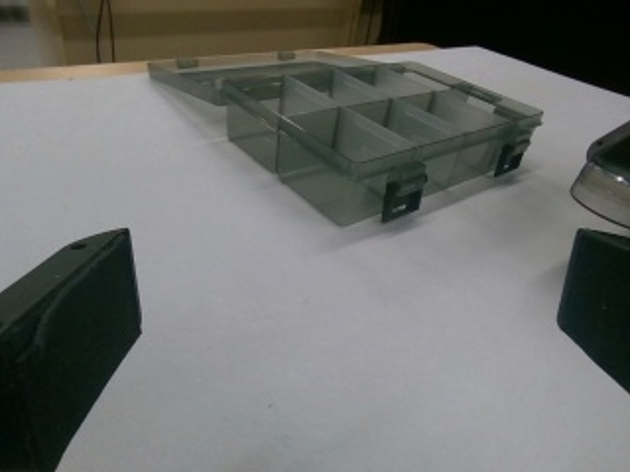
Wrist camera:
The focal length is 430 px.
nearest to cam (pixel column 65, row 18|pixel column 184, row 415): pixel column 184, row 415
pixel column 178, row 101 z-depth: 35 centimeters
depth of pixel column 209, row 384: 15 centimeters
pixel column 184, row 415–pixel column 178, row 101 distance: 28 centimeters
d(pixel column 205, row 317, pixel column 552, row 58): 124 centimeters
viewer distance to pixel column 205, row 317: 17 centimeters
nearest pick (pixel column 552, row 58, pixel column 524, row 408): pixel column 524, row 408
